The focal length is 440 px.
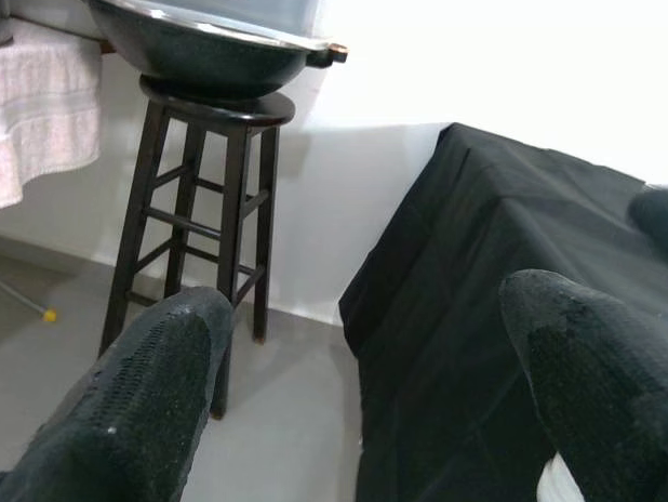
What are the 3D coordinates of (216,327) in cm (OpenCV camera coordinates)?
(-2.4, 1.6, 9.2)

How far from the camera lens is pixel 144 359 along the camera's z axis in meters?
0.07

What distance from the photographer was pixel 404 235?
100.8cm

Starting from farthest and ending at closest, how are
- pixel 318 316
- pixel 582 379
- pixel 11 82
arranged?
1. pixel 318 316
2. pixel 11 82
3. pixel 582 379

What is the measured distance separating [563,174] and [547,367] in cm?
89.9

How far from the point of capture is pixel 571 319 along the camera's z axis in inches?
3.08

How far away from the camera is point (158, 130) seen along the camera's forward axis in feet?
2.40

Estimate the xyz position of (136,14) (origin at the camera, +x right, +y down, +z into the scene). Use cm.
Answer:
(-26.1, -31.3, 58.5)

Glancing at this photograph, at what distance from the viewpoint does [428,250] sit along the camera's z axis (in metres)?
0.89

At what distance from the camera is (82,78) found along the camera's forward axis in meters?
0.77

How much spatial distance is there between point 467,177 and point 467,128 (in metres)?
0.23

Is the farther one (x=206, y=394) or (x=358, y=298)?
(x=358, y=298)

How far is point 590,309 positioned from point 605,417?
0.02 meters

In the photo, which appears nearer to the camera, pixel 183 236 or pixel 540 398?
pixel 540 398

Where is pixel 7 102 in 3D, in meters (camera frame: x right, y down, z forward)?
(-0.458, -0.208, 0.620)

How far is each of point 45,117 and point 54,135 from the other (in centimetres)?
4.2

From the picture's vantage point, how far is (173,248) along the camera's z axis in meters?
0.95

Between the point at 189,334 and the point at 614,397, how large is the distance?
0.229 ft

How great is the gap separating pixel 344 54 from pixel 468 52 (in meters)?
0.30

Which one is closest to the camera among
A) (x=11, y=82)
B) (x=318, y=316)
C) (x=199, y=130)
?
(x=11, y=82)

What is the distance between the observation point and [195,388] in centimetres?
7.8

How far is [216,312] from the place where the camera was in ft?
0.31
